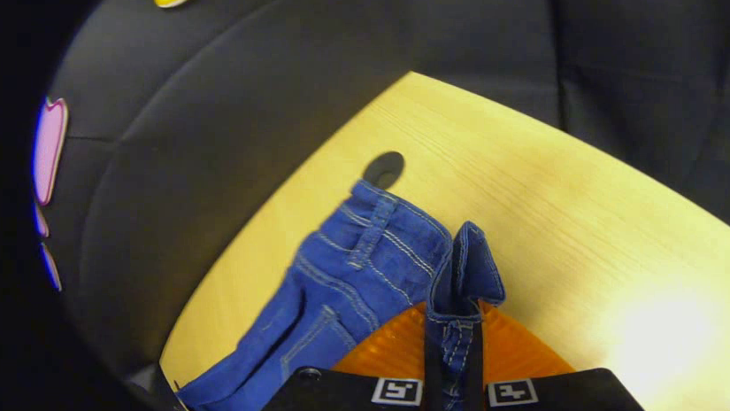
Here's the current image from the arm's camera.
pixel (355,323) distance from lens:
19.8 cm
waist position in the image:
(354,275)
